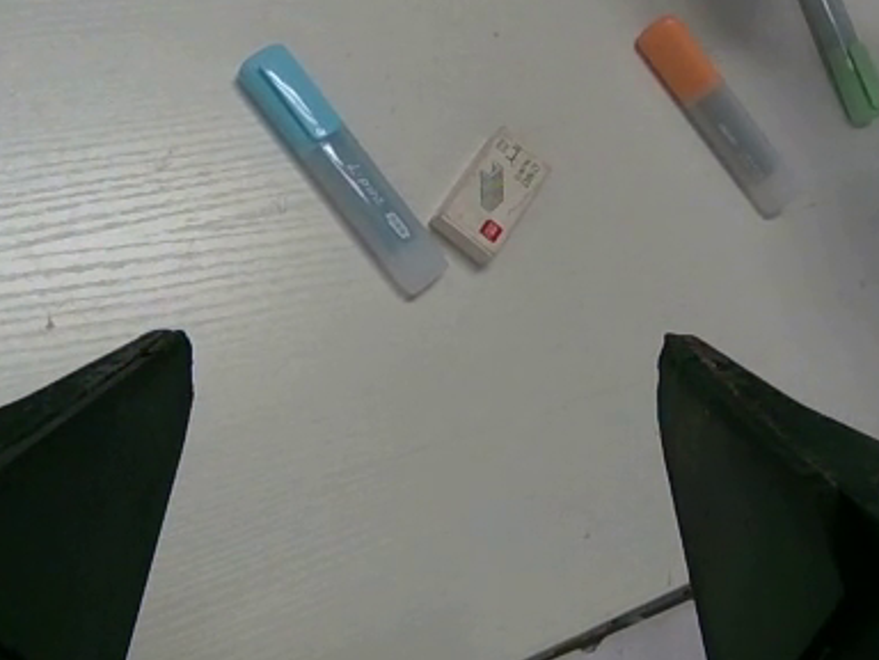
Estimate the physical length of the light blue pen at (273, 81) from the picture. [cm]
11.8
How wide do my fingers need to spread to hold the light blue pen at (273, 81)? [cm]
2.3
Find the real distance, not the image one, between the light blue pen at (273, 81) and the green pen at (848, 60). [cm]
34.8
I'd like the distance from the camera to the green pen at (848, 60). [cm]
52.4
